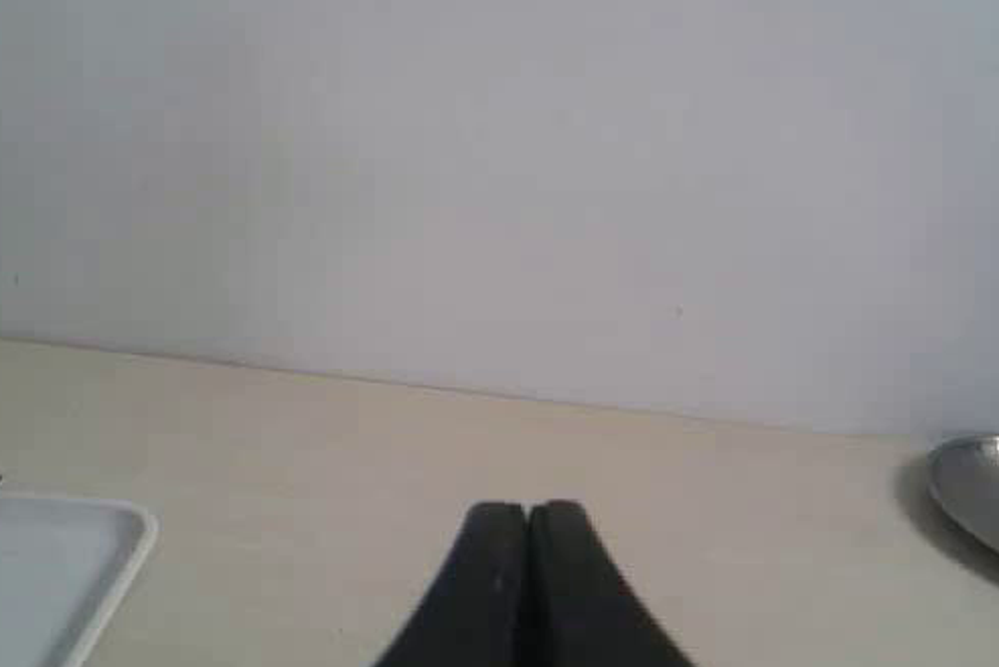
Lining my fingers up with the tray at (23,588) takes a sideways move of 9 inches to the left.
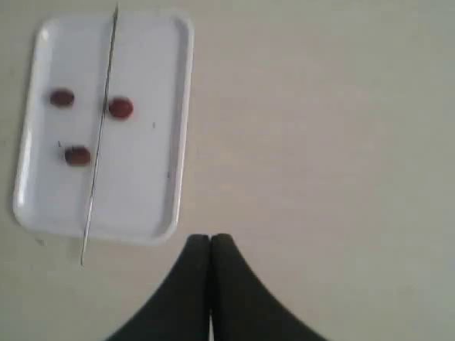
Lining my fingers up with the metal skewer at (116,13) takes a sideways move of 4 inches to the left.
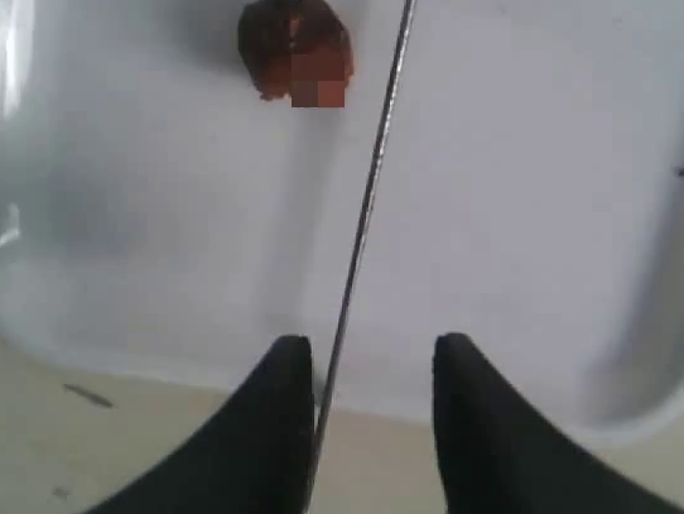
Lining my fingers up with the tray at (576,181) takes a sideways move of 2 inches to the right.
